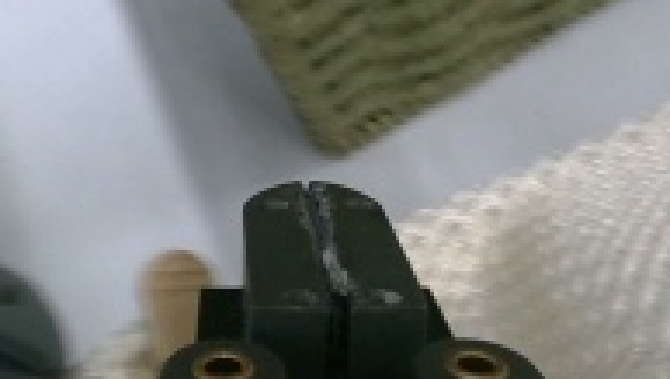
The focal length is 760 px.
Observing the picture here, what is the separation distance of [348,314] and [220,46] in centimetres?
16.2

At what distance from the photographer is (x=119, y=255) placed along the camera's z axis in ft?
0.66

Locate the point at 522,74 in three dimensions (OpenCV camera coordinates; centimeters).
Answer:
(4.5, -2.8, 19.1)

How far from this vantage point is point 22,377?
89 mm

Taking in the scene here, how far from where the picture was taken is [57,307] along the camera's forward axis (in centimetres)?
20.1

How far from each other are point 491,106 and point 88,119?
0.12 meters

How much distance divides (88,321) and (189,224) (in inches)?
1.48

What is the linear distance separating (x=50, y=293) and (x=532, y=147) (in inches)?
5.24

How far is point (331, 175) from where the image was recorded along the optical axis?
194 millimetres

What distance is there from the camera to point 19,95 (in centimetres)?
24.5

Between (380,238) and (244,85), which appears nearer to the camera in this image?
(380,238)

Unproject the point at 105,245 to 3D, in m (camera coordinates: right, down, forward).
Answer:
(-0.064, 0.016, 0.205)

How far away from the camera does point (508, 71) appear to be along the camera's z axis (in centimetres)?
19.3

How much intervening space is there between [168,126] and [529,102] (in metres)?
0.10

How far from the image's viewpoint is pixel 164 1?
24.2 cm

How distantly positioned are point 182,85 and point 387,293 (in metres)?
0.16

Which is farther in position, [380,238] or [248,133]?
[248,133]

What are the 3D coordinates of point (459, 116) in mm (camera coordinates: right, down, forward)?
(30, -18, 191)

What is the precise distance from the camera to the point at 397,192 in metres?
0.19

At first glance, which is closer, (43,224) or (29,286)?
(29,286)

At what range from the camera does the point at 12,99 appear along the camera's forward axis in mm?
244
